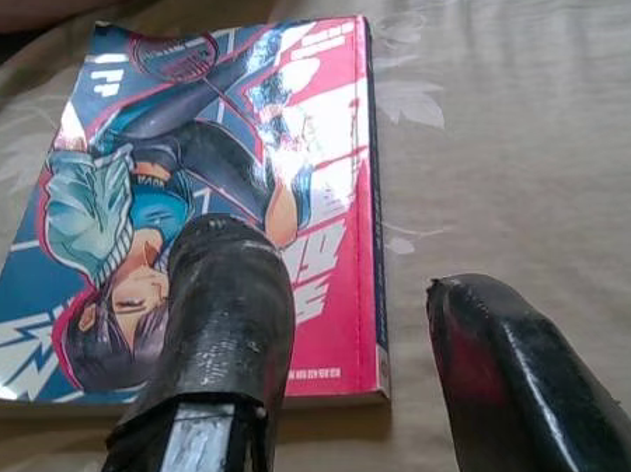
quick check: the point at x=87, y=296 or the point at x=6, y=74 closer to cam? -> point at x=87, y=296
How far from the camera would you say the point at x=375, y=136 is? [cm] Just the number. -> 27
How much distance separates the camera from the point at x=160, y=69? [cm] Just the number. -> 31
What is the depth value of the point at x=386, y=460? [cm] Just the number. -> 18
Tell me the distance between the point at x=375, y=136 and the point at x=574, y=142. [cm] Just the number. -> 9
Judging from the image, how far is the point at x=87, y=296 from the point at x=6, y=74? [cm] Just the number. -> 17
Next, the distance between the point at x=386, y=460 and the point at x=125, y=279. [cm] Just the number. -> 13
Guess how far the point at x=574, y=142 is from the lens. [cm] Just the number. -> 25
